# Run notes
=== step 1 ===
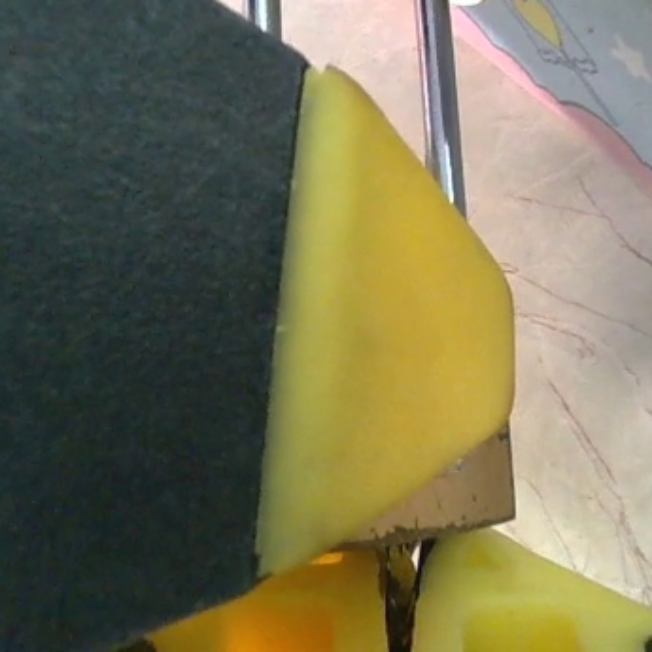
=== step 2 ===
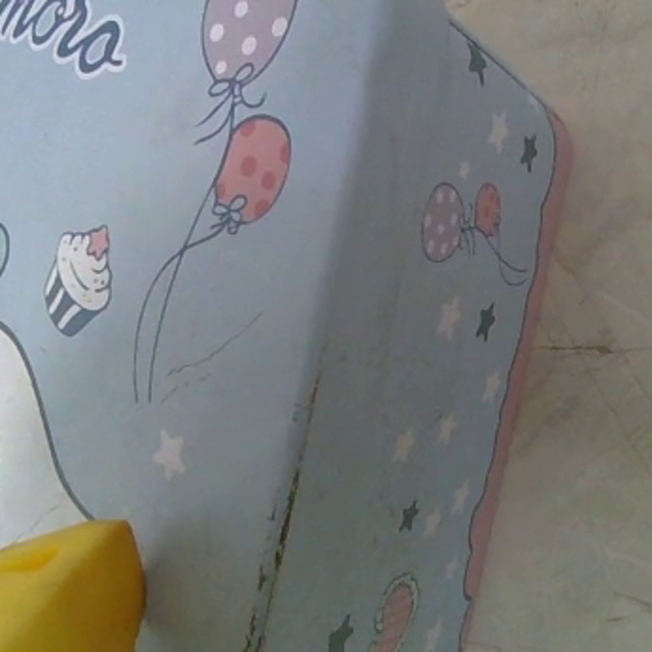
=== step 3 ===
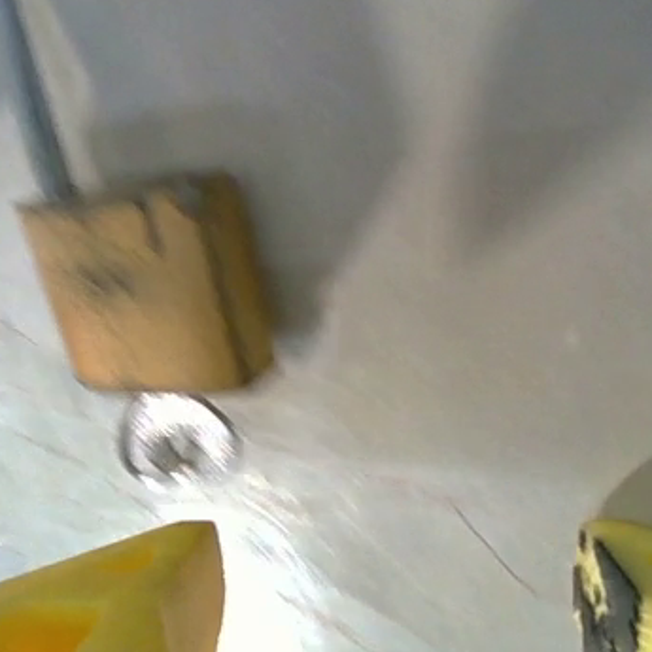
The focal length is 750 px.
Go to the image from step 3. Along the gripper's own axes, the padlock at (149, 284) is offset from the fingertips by 2.9cm left, 3.3cm up and 1.0cm forward.
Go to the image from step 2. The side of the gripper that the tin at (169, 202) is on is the left.
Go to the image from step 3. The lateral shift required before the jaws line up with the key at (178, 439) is 3.4cm left.
